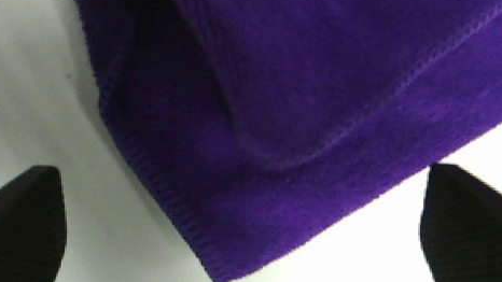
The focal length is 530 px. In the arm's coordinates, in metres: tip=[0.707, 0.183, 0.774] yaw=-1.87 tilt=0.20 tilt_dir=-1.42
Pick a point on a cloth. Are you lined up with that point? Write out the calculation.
Cloth: at (316, 6)
Going straight down, the gripper lands at: (219, 139)
Error right in the image ≈ 0.028 m
Error up in the image ≈ 0.039 m
Image right, in the arm's axes = (cos(yaw), sin(yaw)) = (cos(-1.87), sin(-1.87)) = (-0.295, -0.956)
Image up, in the arm's axes = (-sin(yaw), cos(yaw)) = (0.956, -0.295)
Move = error right · image right + error up · image up = 0.028 · (-0.295, -0.956) + 0.039 · (0.956, -0.295) = (0.029, -0.038) m
Target = tip + move = (0.707, 0.183) + (0.029, -0.038) = (0.736, 0.145) m
Length of the move = √(0.029² + (-0.038)²) = 0.048 m
Lined up (within 0.02 m)? 0.048 ≥ 0.02, so no
